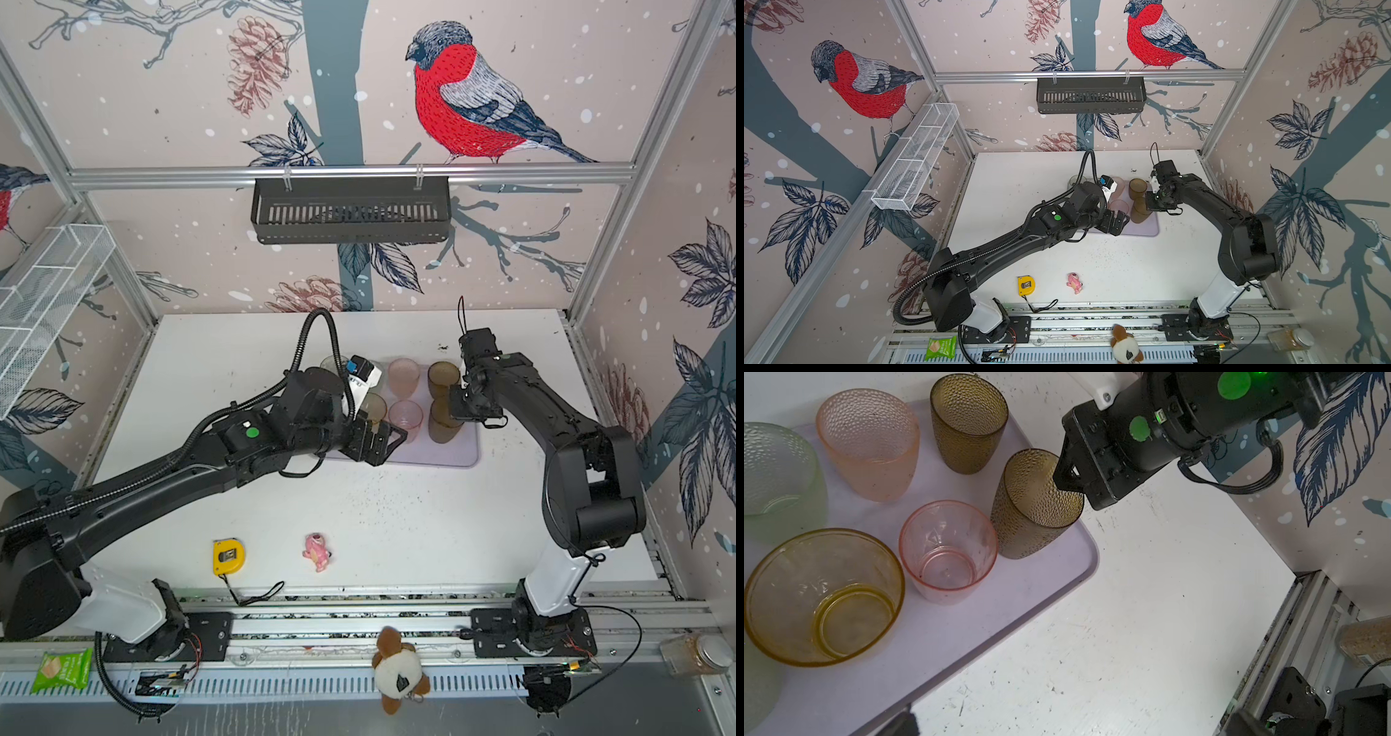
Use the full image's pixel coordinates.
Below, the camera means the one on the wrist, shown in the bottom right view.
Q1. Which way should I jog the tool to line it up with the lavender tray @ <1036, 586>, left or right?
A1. left

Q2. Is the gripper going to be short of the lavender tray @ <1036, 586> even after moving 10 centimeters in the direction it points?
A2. Yes.

